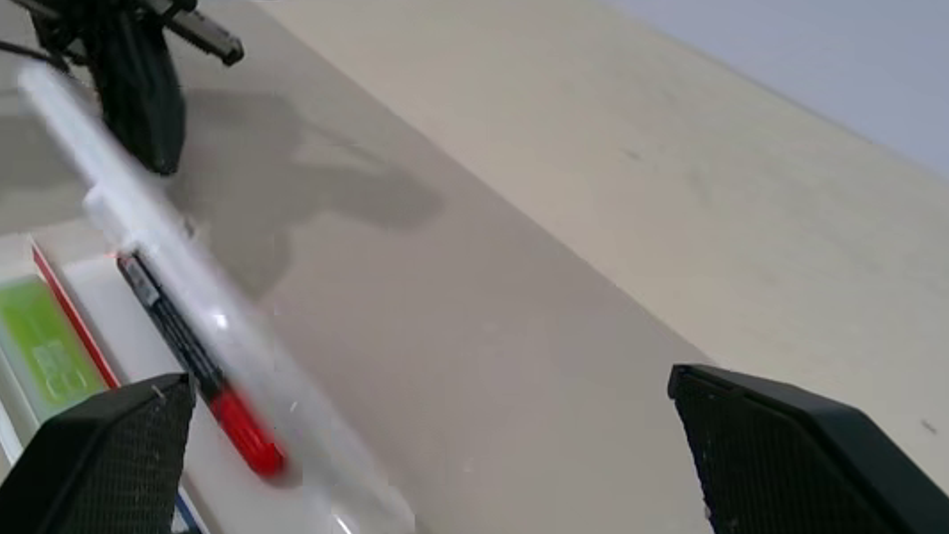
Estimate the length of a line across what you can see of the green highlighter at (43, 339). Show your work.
True size ≈ 2.5 cm
Edge pixels: (9, 358), (72, 325)
Apparent size = sqrt((72 - 9)^2 + (358 - 325)^2) = 71 px
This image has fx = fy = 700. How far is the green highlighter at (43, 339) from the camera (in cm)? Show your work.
Distance from the camera = focal length * true size / apparent size = 700 * 2.5 / 71 = 24.6 cm
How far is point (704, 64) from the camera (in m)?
0.59
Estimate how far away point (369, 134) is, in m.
0.42
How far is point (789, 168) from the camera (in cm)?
49.6
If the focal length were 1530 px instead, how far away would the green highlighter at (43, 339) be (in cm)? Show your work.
Distance from the camera = focal length * true size / apparent size = 1530 * 2.5 / 71 = 53.9 cm
